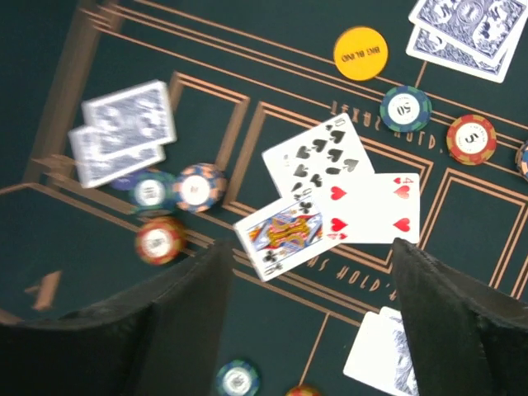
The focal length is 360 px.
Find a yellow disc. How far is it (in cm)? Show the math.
Pixel: (360, 53)
Opposite edges: (333, 54), (388, 54)
Size in pixels = 388 - 333 = 55 px
Physical size: about 5.0 cm
Depth = focal length * physical size / size in pixels = 360 * 5.0 / 55 = 32.7 cm
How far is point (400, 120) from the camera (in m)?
0.31
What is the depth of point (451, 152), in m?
0.31
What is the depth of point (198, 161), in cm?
35.1
